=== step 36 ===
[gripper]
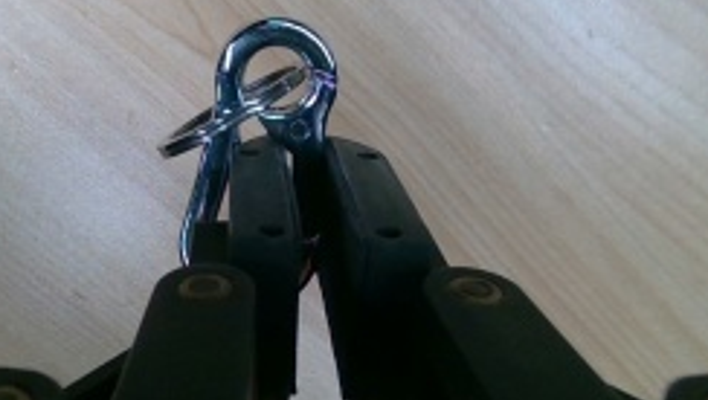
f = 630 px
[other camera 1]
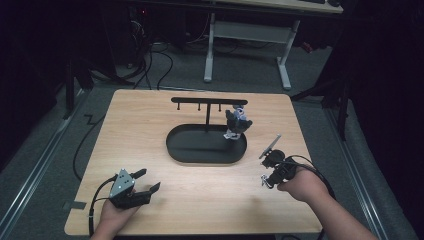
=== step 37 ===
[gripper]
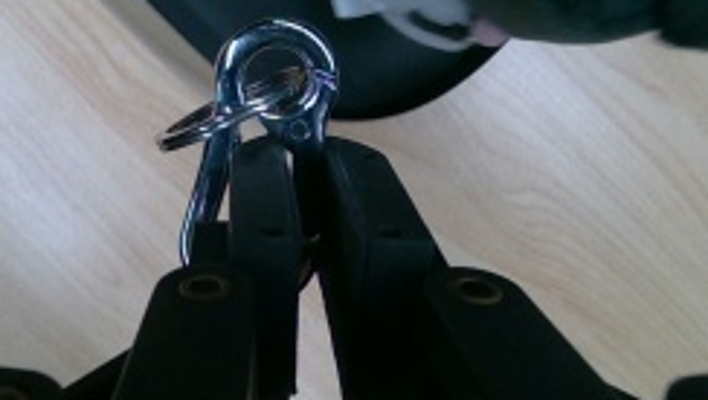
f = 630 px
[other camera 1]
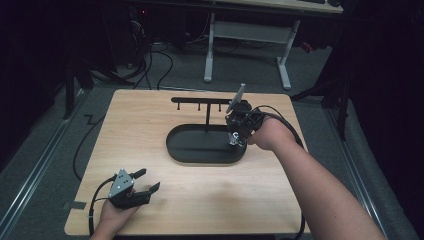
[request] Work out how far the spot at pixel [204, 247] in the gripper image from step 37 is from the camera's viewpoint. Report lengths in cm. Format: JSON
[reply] {"result_cm": 8.6}
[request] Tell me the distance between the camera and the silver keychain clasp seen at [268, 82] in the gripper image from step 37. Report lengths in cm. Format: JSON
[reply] {"result_cm": 11.9}
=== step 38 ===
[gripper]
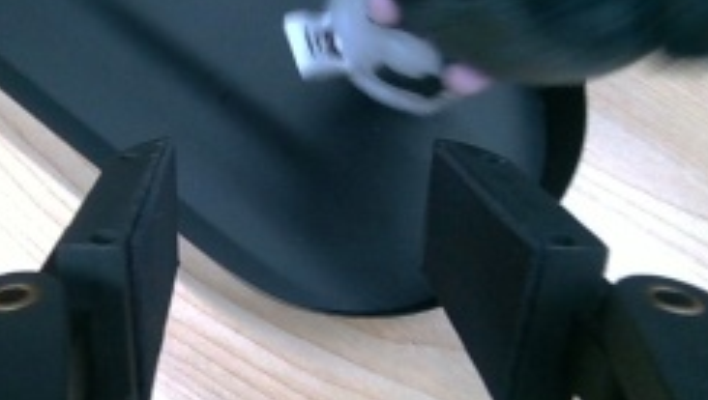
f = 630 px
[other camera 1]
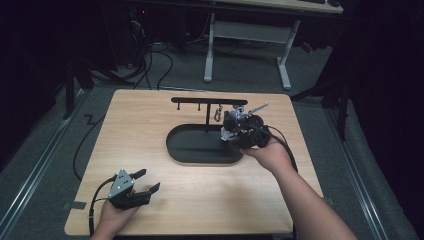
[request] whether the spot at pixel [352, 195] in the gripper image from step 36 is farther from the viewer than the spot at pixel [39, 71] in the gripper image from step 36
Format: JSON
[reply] {"result": false}
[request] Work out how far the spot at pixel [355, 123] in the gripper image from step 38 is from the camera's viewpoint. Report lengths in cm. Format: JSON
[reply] {"result_cm": 24.6}
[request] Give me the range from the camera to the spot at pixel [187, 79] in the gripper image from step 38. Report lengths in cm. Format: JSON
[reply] {"result_cm": 24.1}
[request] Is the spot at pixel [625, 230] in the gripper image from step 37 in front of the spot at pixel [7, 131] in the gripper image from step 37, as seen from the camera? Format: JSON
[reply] {"result": false}
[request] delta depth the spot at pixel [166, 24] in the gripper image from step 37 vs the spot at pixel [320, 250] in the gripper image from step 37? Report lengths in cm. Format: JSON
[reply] {"result_cm": 14.5}
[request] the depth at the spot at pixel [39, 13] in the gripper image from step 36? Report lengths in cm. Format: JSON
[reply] {"result_cm": 15.6}
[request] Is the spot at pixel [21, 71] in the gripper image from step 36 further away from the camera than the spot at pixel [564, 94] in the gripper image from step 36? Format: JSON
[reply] {"result": false}
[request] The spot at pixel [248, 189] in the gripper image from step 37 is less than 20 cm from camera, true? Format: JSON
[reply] {"result": true}
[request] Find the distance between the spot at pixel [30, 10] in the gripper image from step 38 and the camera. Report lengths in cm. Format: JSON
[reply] {"result_cm": 23.9}
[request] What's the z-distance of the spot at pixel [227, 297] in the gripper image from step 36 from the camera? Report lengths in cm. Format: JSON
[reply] {"result_cm": 7.1}
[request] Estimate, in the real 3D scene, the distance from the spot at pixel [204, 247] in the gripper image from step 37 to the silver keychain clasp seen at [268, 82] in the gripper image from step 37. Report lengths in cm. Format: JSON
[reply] {"result_cm": 4.4}
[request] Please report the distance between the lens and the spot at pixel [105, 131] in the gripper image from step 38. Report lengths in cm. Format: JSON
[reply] {"result_cm": 23.4}
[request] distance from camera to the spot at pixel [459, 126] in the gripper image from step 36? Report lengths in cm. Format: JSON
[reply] {"result_cm": 18.4}
